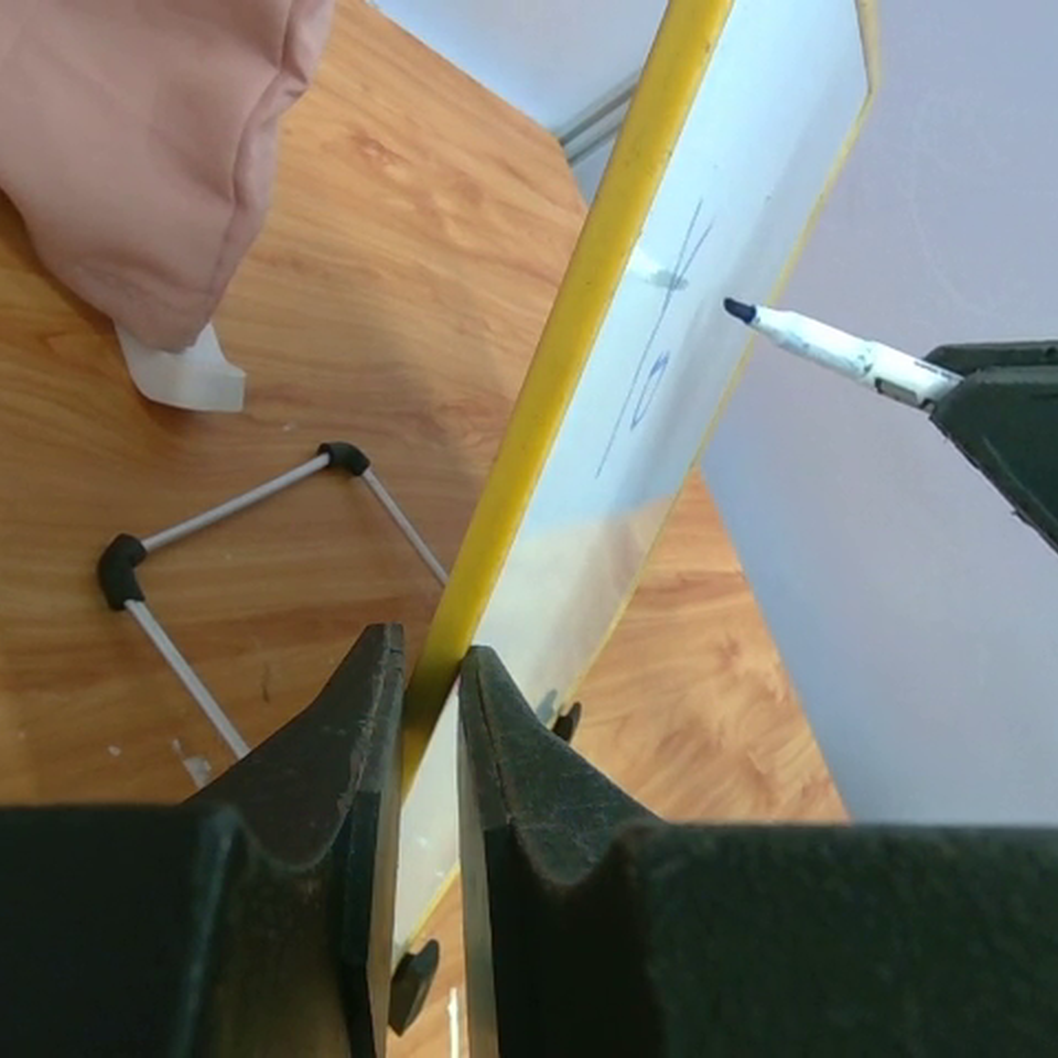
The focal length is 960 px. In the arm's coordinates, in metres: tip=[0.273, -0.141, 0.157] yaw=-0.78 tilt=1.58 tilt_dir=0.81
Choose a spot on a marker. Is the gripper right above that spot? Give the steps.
Marker: pixel (909, 380)
Where the gripper would land: (431, 657)
Error right in the picture ≈ 0.075 m
Error up in the picture ≈ 0.078 m
Picture right, in the arm's axes = (cos(yaw), sin(yaw)) = (cos(-0.78), sin(-0.78)) = (0.711, -0.703)
Picture up, in the arm's axes = (-sin(yaw), cos(yaw)) = (0.703, 0.711)
Move = error right × picture right + error up × picture up = 0.075 × (0.711, -0.703) + 0.078 × (0.703, 0.711) = (0.108, 0.003) m
Goal = tip + move = (0.273, -0.141) + (0.108, 0.003) = (0.381, -0.138) m
Distance to move = √(0.108² + 0.003²) = 0.108 m
Lined up (within 0.02 m)? 0.108 ≥ 0.02, so no
